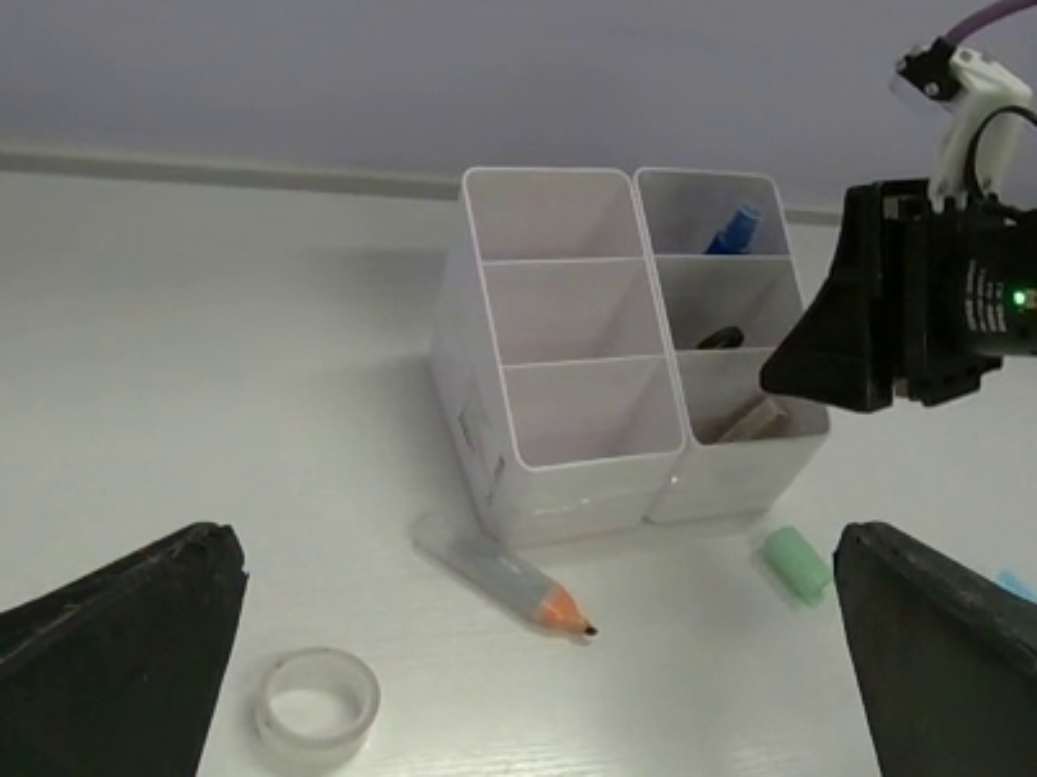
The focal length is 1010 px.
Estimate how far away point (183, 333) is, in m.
0.558
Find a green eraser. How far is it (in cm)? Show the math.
Position in the image: (793, 559)
Edges: (771, 535), (824, 594)
Span in the image = √((824 - 771)² + (594 - 535)²) = 79 px
Real span ≈ 4.3 cm
Depth = focal length × real span / span in the image = 1010 × 4.3 / 79 = 55.0 cm
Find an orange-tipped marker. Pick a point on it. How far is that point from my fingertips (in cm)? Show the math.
Where the fingertips would meet: pixel (536, 541), depth ≈ 14.9 cm
Orange-tipped marker: pixel (479, 559), depth ≈ 50.7 cm
Ahead = object depth - fingertip depth = 50.7 - 14.9 = 35.8 cm
Right of the fingertips ≈ -4.3 cm
Down from the fingertips ≈ 4.8 cm
Total distance = √(ahead² + right² + down²) = √(35.8² + (-4.3)² + 4.8²) = 36.4 cm
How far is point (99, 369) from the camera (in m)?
0.526
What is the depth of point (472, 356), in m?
0.514
